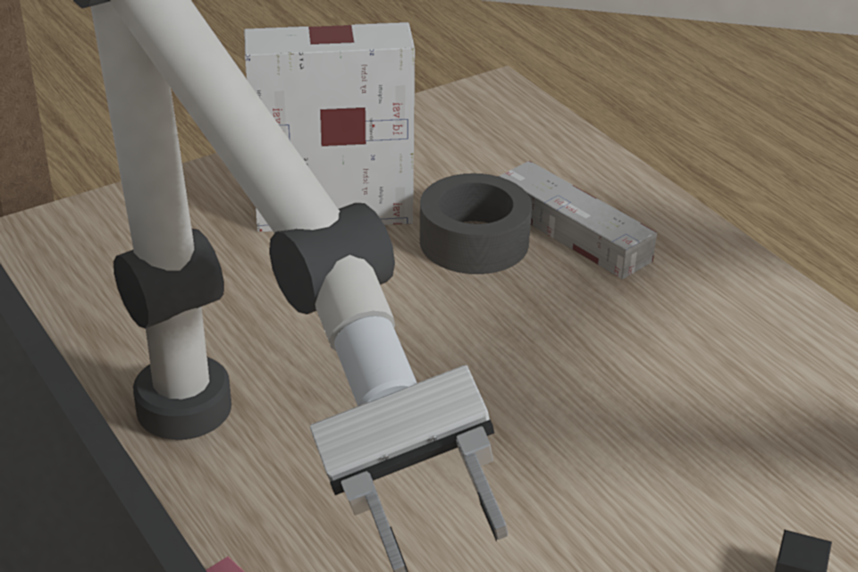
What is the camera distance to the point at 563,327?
52.81 inches

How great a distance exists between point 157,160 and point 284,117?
32.7cm

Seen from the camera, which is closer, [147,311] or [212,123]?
[212,123]

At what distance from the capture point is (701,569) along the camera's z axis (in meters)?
1.101

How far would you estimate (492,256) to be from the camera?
1.396 metres

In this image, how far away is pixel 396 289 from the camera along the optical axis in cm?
138.6

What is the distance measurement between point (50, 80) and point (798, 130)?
1743mm

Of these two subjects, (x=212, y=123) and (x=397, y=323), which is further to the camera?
(x=397, y=323)

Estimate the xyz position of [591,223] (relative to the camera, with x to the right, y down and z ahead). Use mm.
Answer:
(162, -62, 1415)

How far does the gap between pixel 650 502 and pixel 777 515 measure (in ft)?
0.336

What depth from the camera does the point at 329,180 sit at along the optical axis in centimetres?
143.3

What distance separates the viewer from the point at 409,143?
141.8 centimetres

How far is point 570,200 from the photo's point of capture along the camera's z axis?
1.449 m

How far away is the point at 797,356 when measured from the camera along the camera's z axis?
1312mm

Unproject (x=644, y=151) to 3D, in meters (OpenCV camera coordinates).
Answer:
(0.477, -0.297, 3.122)

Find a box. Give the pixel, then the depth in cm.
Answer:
(584, 222), 141.8 cm

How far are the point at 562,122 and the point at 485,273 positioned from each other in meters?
0.316

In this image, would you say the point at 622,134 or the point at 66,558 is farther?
the point at 622,134
